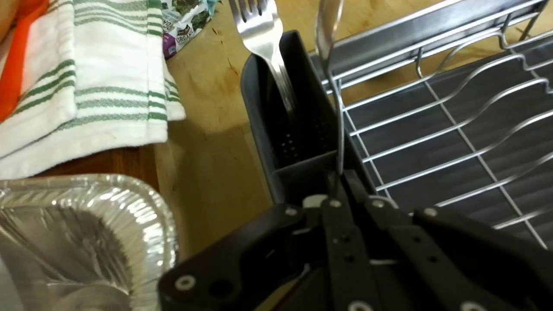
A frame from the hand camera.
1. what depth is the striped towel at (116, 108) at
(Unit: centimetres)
~23.6 centimetres.
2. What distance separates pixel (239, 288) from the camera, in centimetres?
~8.7 centimetres.
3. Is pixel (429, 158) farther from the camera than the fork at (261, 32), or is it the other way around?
Pixel (429, 158).
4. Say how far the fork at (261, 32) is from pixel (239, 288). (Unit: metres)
~0.183 metres.
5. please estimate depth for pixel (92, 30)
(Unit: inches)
~10.8 inches.
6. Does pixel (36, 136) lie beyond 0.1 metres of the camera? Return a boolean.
True
